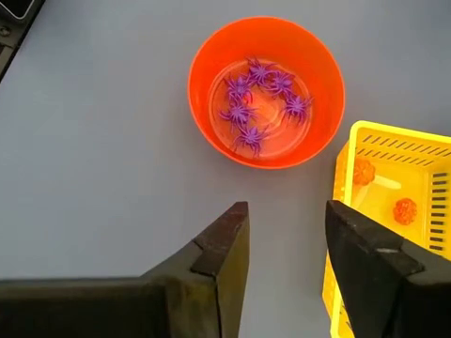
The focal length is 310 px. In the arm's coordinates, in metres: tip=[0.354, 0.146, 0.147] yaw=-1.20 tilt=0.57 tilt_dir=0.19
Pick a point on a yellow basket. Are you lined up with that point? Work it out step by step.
Yellow basket: at (409, 188)
Spot straight below the gripper: (249, 227)
Offset right in the image ≈ 0.143 m
Offset up in the image ≈ 0.034 m
Image right, in the arm's axes = (cos(yaw), sin(yaw)) = (cos(-1.20), sin(-1.20)) = (0.362, -0.932)
Image up, in the arm's axes = (-sin(yaw), cos(yaw)) = (0.932, 0.362)
Move = offset right · image right + offset up · image up = 0.143 · (0.362, -0.932) + 0.034 · (0.932, 0.362) = (0.083, -0.121) m
Goal = tip + move = (0.354, 0.146) + (0.083, -0.121) = (0.437, 0.025) m
Length of the move = √(0.083² + (-0.121)²) = 0.147 m
Lined up (within 0.02 m)? 0.147 ≥ 0.02, so no
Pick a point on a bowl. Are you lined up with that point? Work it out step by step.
Bowl: at (266, 89)
Spot straight below the gripper: (249, 227)
Offset right in the image ≈ 0.013 m
Offset up in the image ≈ 0.117 m
Image right, in the arm's axes = (cos(yaw), sin(yaw)) = (cos(-1.20), sin(-1.20)) = (0.362, -0.932)
Image up, in the arm's axes = (-sin(yaw), cos(yaw)) = (0.932, 0.362)
Move = offset right · image right + offset up · image up = 0.013 · (0.362, -0.932) + 0.117 · (0.932, 0.362) = (0.114, 0.030) m
Goal = tip + move = (0.354, 0.146) + (0.114, 0.030) = (0.468, 0.176) m
Length of the move = √(0.114² + 0.030²) = 0.118 m
Lined up (within 0.02 m)? 0.118 ≥ 0.02, so no
